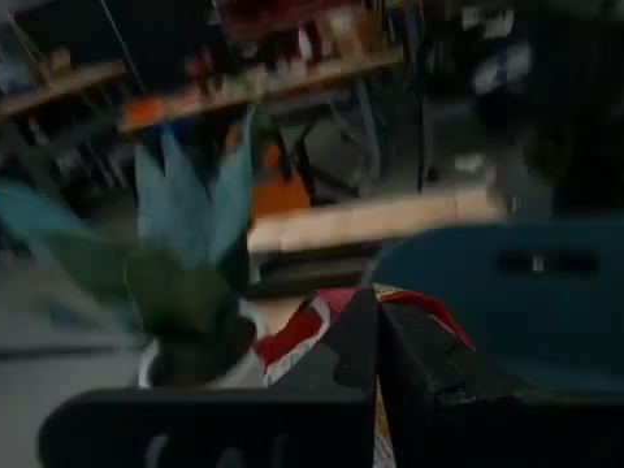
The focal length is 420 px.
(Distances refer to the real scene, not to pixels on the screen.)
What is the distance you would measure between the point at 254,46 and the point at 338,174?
1.17 metres

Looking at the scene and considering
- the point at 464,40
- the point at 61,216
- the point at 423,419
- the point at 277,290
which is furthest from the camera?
the point at 277,290

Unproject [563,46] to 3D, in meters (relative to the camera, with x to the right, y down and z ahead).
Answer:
(0.119, -0.089, 0.190)

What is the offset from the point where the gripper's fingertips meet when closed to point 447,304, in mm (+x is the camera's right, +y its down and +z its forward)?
(69, 25, 156)

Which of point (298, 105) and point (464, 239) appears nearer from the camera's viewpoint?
point (464, 239)

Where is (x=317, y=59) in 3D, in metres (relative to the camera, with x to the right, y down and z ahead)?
(0.039, -1.048, 2.533)

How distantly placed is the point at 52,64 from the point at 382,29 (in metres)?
2.82

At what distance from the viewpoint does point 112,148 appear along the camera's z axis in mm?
3446

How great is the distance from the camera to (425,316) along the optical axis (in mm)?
85

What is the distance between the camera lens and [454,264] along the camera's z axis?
0.829 ft

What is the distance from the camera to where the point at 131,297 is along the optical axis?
8.65 inches

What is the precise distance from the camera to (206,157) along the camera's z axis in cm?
241.5

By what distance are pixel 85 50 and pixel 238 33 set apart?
1367mm

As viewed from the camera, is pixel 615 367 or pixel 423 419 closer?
pixel 423 419

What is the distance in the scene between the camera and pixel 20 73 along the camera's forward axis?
137.39 inches

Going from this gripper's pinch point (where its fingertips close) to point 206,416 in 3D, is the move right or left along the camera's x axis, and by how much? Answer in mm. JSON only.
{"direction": "left", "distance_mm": 27}

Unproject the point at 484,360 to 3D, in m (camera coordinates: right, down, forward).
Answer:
(0.028, 0.021, 0.066)

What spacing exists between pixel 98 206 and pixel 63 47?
1311 mm

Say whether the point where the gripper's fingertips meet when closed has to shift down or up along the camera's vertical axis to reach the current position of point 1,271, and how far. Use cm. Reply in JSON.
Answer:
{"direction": "down", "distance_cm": 25.0}

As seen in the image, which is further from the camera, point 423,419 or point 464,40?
point 464,40

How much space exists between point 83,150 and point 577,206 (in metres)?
3.69

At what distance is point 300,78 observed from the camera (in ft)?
7.67

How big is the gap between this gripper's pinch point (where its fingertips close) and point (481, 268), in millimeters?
165

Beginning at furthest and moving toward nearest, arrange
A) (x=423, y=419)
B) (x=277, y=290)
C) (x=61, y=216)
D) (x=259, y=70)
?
(x=259, y=70) → (x=277, y=290) → (x=61, y=216) → (x=423, y=419)

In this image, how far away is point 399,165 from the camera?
259.3 cm

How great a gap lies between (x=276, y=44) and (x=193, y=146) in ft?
3.08

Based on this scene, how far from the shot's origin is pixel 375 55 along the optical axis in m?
2.23
